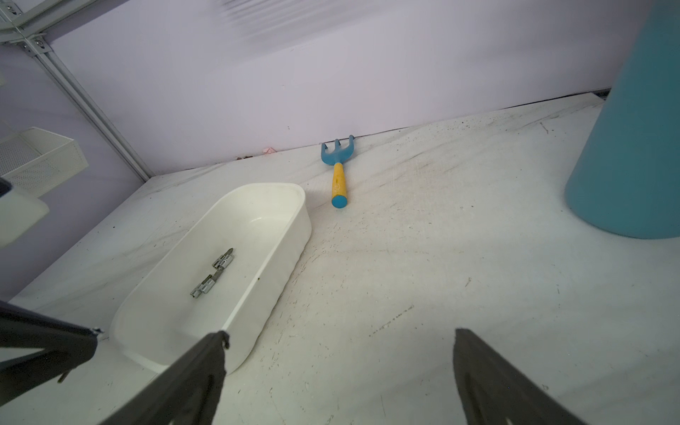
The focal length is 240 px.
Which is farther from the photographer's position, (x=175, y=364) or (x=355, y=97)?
(x=355, y=97)

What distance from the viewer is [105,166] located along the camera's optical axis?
0.683 metres

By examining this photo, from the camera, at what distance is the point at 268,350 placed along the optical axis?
25.7 centimetres

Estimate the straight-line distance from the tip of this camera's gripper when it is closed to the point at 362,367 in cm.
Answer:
15.4

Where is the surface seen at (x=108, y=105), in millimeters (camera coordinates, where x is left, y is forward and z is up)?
(608, 634, 255)

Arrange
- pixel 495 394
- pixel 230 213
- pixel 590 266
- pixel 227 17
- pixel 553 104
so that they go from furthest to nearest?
pixel 227 17
pixel 553 104
pixel 230 213
pixel 590 266
pixel 495 394

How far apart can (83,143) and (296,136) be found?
1.923 ft

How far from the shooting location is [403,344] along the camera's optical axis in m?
0.225

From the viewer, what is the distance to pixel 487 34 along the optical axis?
0.400 m

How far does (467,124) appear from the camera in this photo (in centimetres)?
46.2

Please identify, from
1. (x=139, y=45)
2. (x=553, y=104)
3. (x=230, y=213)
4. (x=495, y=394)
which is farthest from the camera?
(x=139, y=45)

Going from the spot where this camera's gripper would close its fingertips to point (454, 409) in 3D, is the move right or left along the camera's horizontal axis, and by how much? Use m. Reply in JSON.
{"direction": "right", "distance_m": 0.091}

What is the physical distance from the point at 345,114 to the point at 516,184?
1.121 feet

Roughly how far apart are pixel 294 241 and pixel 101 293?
14.90 inches

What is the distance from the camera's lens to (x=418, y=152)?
1.447 ft

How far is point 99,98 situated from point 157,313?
646mm

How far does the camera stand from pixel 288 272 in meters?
0.304

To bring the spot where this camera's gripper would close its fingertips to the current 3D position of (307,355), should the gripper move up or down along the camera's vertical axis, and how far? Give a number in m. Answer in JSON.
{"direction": "down", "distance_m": 0.089}

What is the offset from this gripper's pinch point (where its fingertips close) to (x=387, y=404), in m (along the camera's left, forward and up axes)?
(-0.042, 0.101, -0.101)

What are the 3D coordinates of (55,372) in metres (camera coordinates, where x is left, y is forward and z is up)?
(0.203, 0.172, -0.111)

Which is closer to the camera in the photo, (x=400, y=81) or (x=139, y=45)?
(x=400, y=81)

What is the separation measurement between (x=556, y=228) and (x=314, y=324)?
11.22 inches

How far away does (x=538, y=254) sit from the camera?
0.818ft

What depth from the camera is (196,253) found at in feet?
1.145

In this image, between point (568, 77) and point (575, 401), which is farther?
point (568, 77)

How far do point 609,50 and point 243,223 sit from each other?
66.4 centimetres

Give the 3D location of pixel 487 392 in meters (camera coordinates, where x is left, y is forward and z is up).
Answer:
(-0.048, 0.075, -0.054)
